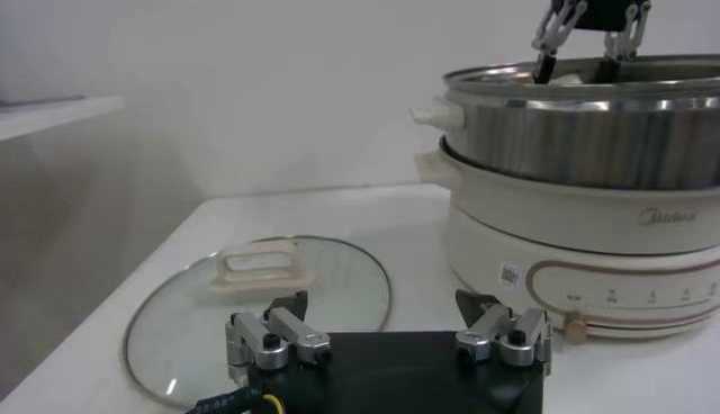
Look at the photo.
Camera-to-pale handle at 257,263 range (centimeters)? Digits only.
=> 41.0
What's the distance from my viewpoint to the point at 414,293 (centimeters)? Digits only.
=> 41.5
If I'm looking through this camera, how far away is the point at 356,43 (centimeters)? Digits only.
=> 61.7
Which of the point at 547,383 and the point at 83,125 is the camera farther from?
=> point at 83,125
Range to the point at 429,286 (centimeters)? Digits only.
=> 42.4
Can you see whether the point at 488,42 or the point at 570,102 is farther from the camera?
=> point at 488,42
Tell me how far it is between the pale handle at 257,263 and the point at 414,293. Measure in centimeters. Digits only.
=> 17.9
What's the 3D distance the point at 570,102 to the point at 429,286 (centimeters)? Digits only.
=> 24.3
